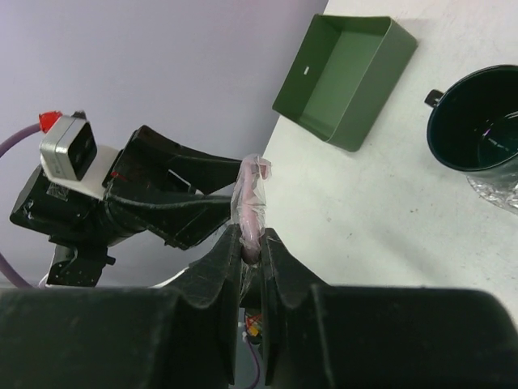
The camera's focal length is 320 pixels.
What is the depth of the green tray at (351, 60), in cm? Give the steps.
Actual size ≈ 20.7 cm
Edges: (309, 130), (373, 17)
Size in pixels = √((373 − 309)² + (130 − 17)²) = 130 px
Distance from the camera = focal length × actual size ÷ size in pixels = 320 × 20.7 ÷ 130 = 51.0 cm
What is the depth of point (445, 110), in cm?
29.1
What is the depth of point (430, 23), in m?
0.42
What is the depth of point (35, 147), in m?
0.62
